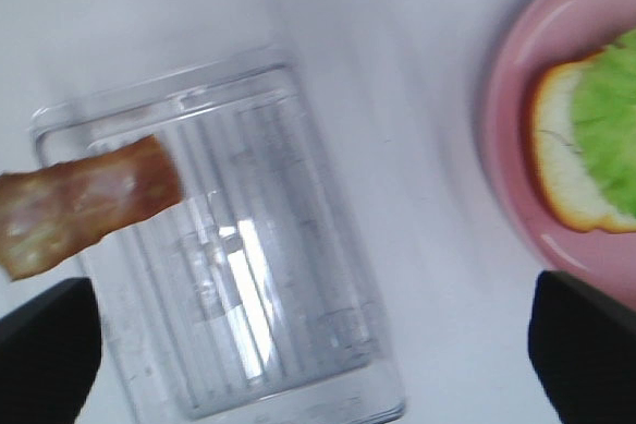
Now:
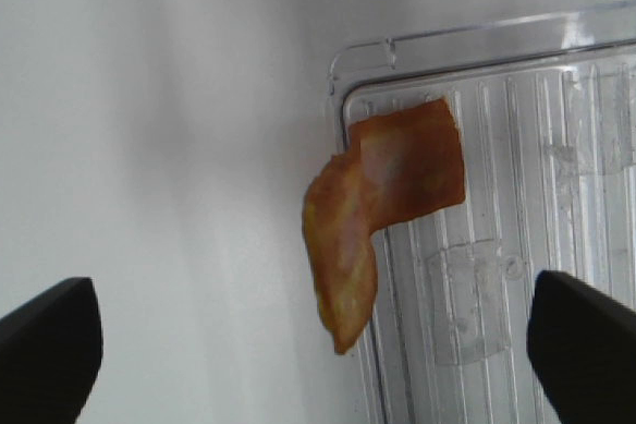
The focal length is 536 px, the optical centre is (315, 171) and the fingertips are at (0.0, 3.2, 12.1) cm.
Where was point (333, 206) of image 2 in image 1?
[1, 199]
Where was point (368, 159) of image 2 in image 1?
[103, 181]
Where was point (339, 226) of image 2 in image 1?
[8, 210]
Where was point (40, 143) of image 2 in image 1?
out of view
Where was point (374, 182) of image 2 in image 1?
[111, 196]
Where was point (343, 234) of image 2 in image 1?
[15, 216]
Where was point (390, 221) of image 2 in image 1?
[131, 222]
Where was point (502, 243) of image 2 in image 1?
[221, 227]
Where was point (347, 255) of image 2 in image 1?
[22, 228]
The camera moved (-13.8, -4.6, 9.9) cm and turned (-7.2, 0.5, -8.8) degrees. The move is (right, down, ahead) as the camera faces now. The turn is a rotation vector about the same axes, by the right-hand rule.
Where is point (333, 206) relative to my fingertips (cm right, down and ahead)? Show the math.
Match in image 1: (1, 199)
Lens distortion: small
With the camera's turn undone = (1, 199) rotated by (7.2, -0.5, 8.8) degrees = (-3, 82)
Shift in x = -3 - 333 = -336 px
Pixels from centre = -3 - 315 = -318 px
Depth = (focal length * move right - pixels from centre * move ahead) / shift = (536 * (-13.8) - (-318) * 9.9) / (-336) = (-7396.8 - (-3148.2)) / (-336) = -4248.6 / (-336) = 12.6 cm
Right of the camera = (x - centre x) * depth / focal length = (333 - 315) * 12.6 / 536 = 0.4 cm
Down from the camera = (y - centre y) * depth / focal length = (206 - 171) * 12.6 / 536 = 0.8 cm
From the fingertips = (right, down, depth) - fingertips = (0.4, 0.8, 12.6) - (0.0, 3.2, 12.1) = (0.4, -2.4, 0.5) cm
Would closing now pinch that exact spot? no
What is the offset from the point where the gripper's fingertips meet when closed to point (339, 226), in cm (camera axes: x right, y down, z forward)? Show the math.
Match in image 1: (8, 210)
Lens distortion: small
With the camera's turn undone = (8, 210) rotated by (7.2, -0.5, 8.8) degrees = (3, 95)
Shift in x = 3 - 339 = -336 px
Pixels from centre = 3 - 315 = -312 px
Depth = (focal length * move right - pixels from centre * move ahead) / shift = (536 * (-13.8) - (-312) * 9.9) / (-336) = (-7396.8 - (-3088.8)) / (-336) = -4308 / (-336) = 12.8 cm
Right of the camera = (x - centre x) * depth / focal length = (339 - 315) * 12.8 / 536 = 0.6 cm
Down from the camera = (y - centre y) * depth / focal length = (226 - 171) * 12.8 / 536 = 1.3 cm
From the fingertips = (right, down, depth) - fingertips = (0.6, 1.3, 12.8) - (0.0, 3.2, 12.1) = (0.6, -1.9, 0.7) cm
Would closing now pinch that exact spot? maybe
